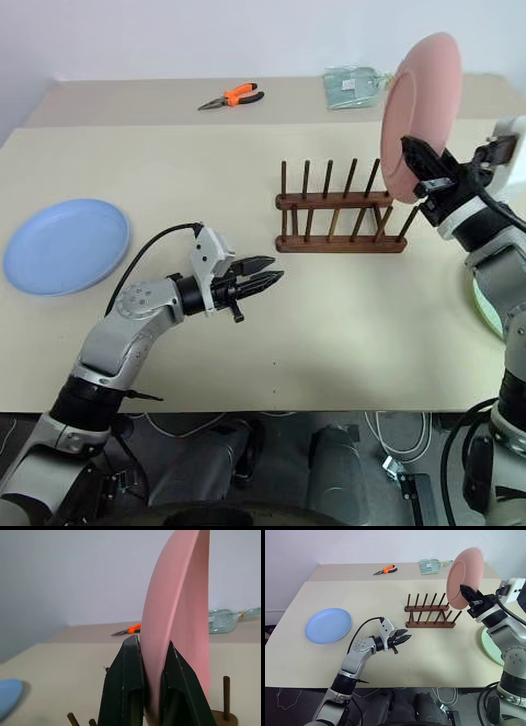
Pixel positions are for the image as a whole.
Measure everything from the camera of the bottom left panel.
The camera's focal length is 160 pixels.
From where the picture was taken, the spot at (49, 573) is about 80 cm away.
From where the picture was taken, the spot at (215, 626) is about 46 cm away.
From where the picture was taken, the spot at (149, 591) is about 8 cm away.
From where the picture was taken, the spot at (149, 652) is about 7 cm away.
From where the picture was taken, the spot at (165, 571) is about 7 cm away.
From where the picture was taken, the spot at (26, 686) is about 46 cm away.
